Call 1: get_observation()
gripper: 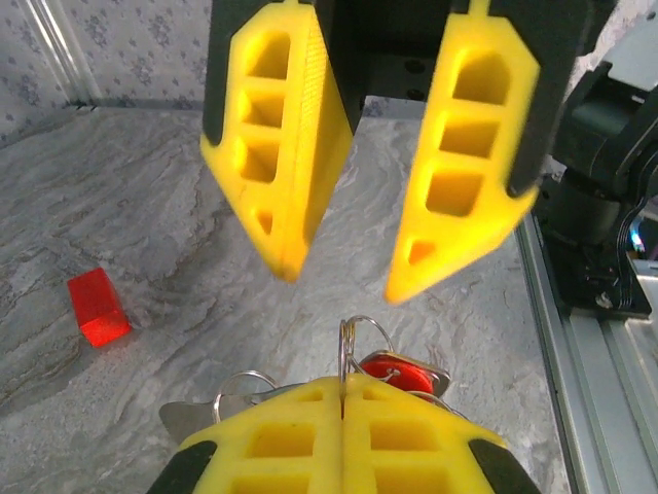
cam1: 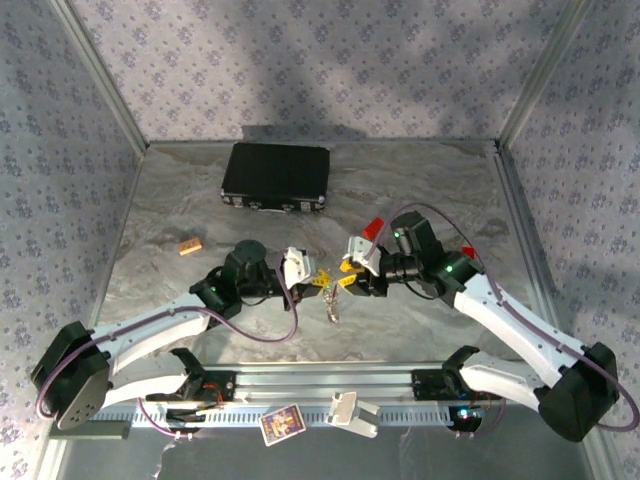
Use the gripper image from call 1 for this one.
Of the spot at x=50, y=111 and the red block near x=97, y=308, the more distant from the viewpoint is the spot at x=50, y=111.
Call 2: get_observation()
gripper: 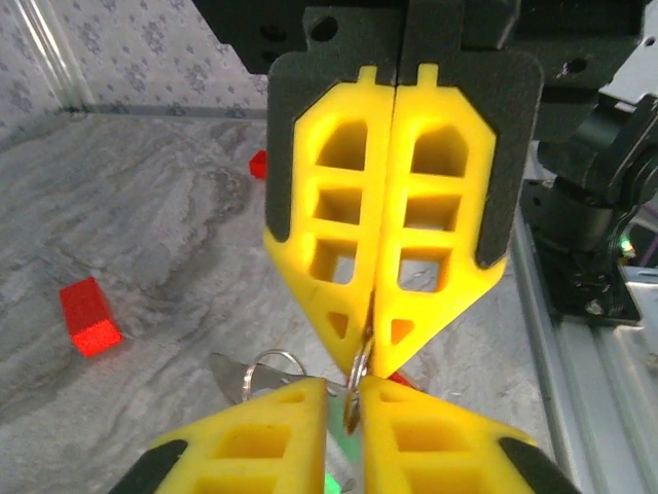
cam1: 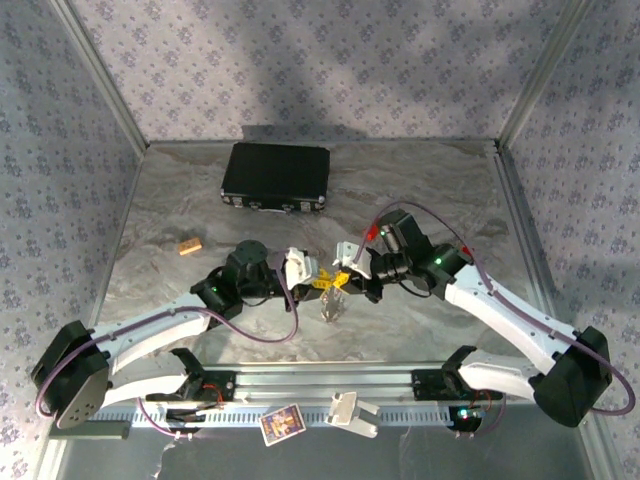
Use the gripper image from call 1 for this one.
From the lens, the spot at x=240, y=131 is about 9.5 cm away.
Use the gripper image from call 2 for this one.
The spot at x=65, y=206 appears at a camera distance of 47.9 cm.
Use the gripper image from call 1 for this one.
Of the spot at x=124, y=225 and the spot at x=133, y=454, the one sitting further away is the spot at x=124, y=225.
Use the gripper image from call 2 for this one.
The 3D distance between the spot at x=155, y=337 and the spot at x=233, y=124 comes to 38.8 cm.
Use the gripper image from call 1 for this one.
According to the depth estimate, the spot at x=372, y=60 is 12.9 cm from the camera.
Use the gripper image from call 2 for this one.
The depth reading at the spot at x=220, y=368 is 31.3 cm.
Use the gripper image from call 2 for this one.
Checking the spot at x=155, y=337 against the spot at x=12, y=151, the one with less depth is the spot at x=155, y=337.
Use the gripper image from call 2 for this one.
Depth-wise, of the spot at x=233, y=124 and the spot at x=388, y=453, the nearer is the spot at x=388, y=453.
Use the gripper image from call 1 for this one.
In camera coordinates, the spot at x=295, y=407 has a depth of 7.5 cm.
